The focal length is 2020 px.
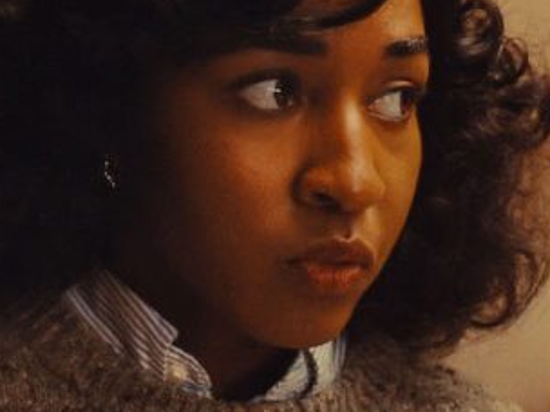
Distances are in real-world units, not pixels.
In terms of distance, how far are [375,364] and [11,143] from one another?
0.86 feet

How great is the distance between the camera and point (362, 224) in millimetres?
1011

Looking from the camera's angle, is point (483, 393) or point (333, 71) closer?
point (333, 71)

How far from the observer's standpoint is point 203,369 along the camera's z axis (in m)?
1.11

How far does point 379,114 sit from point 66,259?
0.20 meters

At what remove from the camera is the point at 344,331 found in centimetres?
122

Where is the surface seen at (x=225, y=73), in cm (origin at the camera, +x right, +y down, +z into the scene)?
(-2, -7, 100)

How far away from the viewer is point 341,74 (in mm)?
1009

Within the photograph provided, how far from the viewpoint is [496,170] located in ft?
3.92

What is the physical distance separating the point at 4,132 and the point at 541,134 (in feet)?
1.10

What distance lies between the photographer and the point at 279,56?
1.00 metres

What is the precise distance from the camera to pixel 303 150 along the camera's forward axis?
100 cm

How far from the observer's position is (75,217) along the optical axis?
1.09m

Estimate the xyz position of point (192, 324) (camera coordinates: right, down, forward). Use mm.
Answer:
(-45, 65, 1098)

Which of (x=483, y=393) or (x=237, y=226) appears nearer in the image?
(x=237, y=226)

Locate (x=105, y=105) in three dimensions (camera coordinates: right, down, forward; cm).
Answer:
(-9, -5, 105)

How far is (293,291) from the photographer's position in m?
1.01

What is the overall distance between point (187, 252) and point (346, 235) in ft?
0.29

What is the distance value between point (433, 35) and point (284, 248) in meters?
0.19

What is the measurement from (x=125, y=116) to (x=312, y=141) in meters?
0.11
